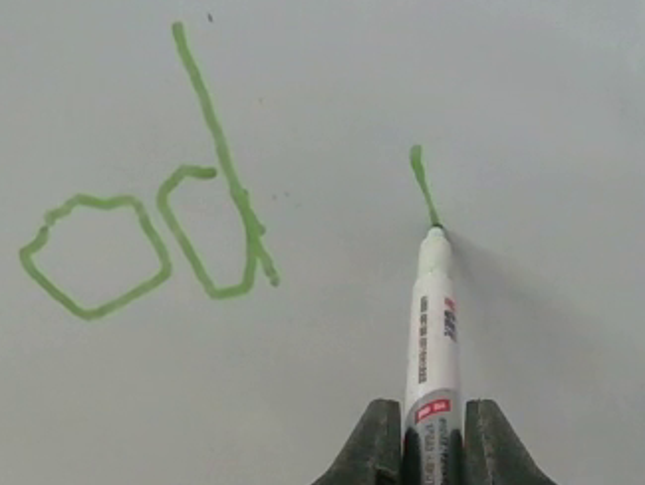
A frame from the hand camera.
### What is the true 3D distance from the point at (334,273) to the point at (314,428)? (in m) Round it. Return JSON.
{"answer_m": 0.05}

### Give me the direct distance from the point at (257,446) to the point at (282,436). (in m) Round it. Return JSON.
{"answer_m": 0.01}

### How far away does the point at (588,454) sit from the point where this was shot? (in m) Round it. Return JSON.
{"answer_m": 0.24}

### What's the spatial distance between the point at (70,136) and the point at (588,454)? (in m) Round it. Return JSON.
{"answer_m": 0.16}

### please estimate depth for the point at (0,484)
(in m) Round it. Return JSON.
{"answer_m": 0.27}

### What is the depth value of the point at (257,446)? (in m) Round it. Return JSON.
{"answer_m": 0.26}

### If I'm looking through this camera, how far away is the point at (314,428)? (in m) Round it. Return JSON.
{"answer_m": 0.25}

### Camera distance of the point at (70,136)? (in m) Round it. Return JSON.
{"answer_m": 0.23}

